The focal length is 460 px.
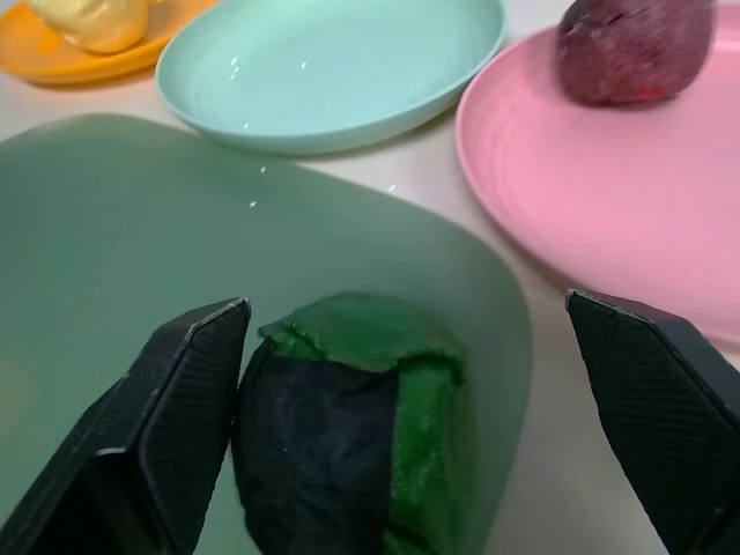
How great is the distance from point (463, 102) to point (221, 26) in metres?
0.198

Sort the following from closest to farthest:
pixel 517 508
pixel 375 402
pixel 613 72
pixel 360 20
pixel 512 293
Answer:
pixel 375 402 < pixel 517 508 < pixel 512 293 < pixel 613 72 < pixel 360 20

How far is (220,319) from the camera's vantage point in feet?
0.269

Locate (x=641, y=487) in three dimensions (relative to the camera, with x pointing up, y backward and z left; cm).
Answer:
(-3.5, -7.4, -4.5)

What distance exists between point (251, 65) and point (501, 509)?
0.278m

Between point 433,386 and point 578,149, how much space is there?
0.512 ft

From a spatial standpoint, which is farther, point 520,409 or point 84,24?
point 84,24

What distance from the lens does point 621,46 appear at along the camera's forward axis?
183mm

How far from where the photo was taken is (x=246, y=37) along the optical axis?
12.00 inches

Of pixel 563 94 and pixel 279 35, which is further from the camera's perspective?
pixel 279 35

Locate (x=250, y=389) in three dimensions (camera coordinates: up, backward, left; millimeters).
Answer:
(-21, -85, 21)

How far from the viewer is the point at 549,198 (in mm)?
179

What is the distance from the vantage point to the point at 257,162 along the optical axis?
224 millimetres

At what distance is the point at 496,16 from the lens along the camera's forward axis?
243mm

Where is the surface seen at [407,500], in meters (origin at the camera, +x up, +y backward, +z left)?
(-0.034, -0.070, -0.007)

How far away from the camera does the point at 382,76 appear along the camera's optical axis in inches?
9.73

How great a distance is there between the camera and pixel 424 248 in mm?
174

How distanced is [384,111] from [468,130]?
0.157 ft

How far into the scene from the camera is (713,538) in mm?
61

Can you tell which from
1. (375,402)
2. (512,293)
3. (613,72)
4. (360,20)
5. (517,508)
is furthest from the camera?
(360,20)

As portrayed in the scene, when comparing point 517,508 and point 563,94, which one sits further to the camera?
point 563,94
